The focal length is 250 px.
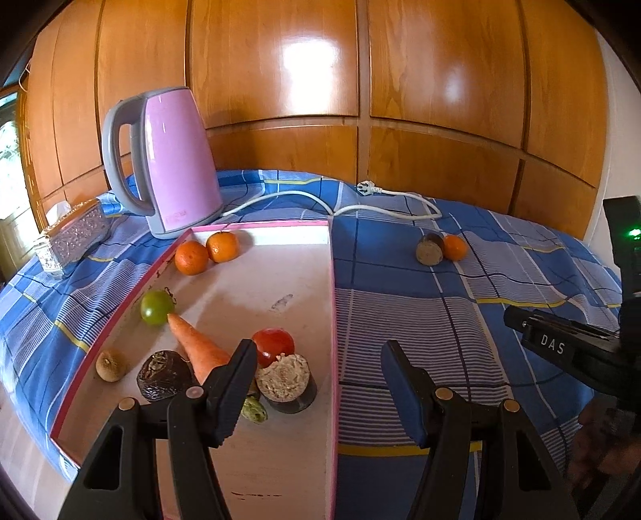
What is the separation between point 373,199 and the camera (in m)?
0.431

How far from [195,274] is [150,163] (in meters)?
0.195

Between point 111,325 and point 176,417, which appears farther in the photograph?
point 111,325

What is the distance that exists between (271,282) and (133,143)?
30.0 cm

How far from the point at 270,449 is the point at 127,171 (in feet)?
2.615

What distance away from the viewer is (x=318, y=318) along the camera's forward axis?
0.662 ft

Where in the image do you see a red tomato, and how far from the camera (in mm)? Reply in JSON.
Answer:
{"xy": [275, 342], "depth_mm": 152}

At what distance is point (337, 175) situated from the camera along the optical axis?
48.8cm

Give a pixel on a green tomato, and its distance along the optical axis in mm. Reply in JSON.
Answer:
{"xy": [156, 307], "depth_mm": 178}

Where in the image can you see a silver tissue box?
(74, 236)

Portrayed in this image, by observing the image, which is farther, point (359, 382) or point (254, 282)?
point (254, 282)

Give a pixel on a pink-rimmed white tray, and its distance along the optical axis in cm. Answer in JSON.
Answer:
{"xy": [331, 304], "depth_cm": 17.6}

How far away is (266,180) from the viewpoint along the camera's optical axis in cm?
48.1

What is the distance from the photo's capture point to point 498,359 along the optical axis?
162 mm

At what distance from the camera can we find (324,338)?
184mm

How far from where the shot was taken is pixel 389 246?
310 mm

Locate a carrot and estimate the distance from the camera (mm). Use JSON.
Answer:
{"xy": [198, 348], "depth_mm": 146}

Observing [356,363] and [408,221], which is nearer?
[356,363]

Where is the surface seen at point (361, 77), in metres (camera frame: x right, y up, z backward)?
(0.085, 0.393, -0.357)

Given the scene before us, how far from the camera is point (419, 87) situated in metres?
0.345

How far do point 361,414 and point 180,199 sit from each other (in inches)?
14.23

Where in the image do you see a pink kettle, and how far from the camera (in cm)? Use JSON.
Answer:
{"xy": [176, 160], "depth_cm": 28.8}

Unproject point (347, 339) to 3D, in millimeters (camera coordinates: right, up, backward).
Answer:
(22, -48, -189)
